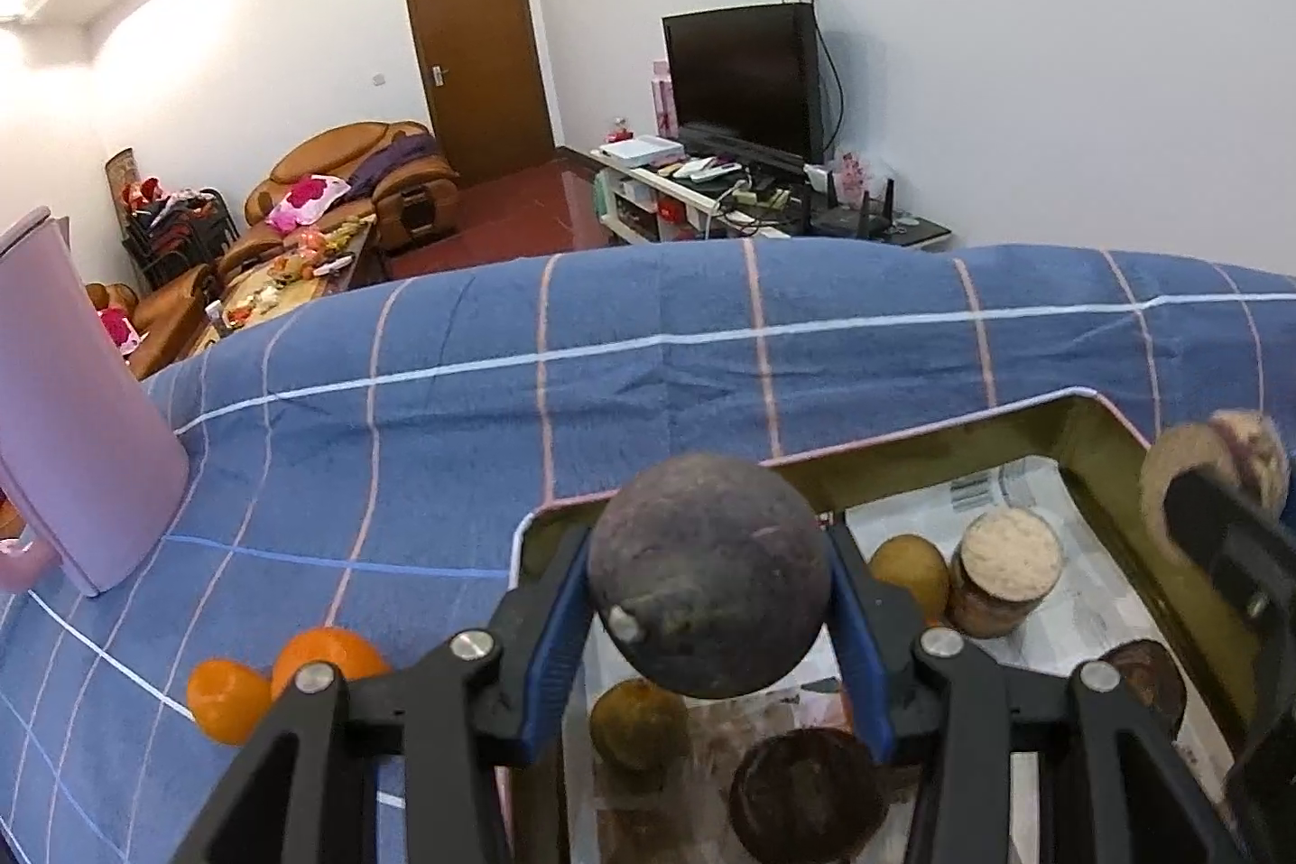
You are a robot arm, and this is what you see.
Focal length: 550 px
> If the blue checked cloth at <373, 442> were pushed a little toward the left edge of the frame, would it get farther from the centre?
yes
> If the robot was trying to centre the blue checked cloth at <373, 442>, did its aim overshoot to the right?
yes
